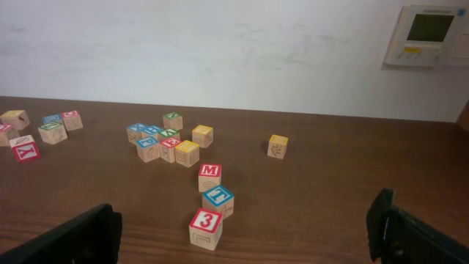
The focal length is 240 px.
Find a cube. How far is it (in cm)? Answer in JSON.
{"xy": [210, 169], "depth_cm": 35.4}
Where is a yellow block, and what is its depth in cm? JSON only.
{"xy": [279, 139], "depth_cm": 44.2}
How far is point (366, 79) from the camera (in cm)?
58.7
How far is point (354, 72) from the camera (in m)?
0.581
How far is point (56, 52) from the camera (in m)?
0.583
